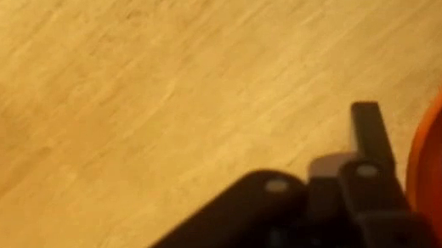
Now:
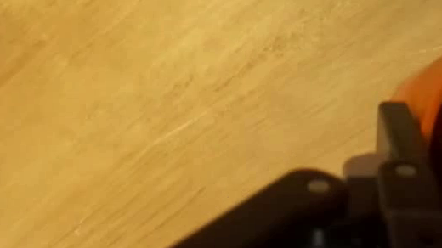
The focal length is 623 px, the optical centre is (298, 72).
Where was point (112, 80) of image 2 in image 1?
[130, 198]
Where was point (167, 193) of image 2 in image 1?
out of view
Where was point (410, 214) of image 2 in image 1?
on the gripper
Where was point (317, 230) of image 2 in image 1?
on the gripper
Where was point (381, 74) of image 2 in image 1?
out of view
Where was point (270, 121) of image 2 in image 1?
out of view
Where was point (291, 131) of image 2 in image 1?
out of view
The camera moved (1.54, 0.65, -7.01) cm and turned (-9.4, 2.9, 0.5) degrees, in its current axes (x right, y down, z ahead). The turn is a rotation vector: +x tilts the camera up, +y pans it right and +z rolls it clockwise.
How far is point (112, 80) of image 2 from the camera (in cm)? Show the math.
In image 1: (130, 198)
Lens distortion: small
With the camera's turn undone = (130, 198) rotated by (9.4, -2.9, -0.5) degrees = (100, 97)
Shift in y = 97 − 80 = 17 px
Pixels from centre = 97 − 72 = 25 px
Depth = (focal length × move down − pixels from centre × move ahead) ÷ shift = (623 × 0.65 − 25 × (-7.01)) ÷ 17 = (404.95 − (-175.25)) ÷ 17 = 580.2 ÷ 17 = 34.1 cm
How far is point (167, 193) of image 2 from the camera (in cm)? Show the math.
In image 1: out of view, so can't triangulate
Depth ≈ 35.3 cm
